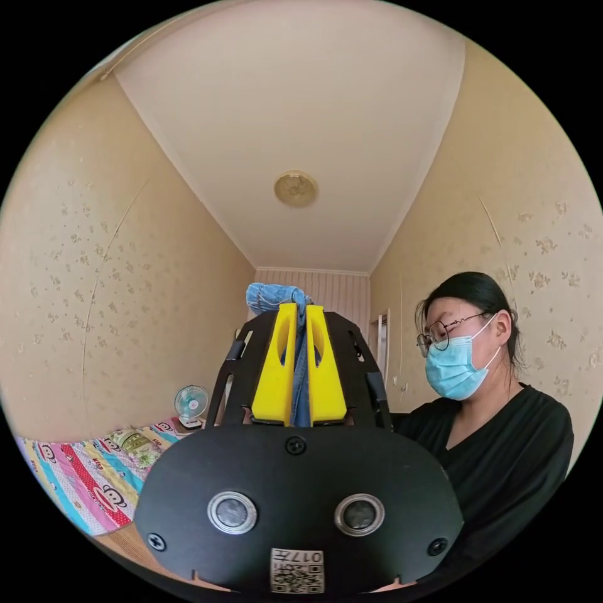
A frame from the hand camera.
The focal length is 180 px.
Question: Am I right that the point at (x=249, y=157) is closer to the camera than the point at (x=323, y=178), or not?
A. No B. Yes
Answer: B.

Question: whether the point at (x=231, y=289) is farther from the viewer than the point at (x=328, y=203)
A. Yes B. No
Answer: A.

Question: nearer the camera? the point at (x=187, y=205) or the point at (x=155, y=345)
A. the point at (x=187, y=205) B. the point at (x=155, y=345)
Answer: B.

Question: What's the distance to the point at (x=192, y=264) from the camera position?
A. 4.1 meters B. 1.9 meters C. 2.8 meters
Answer: B.

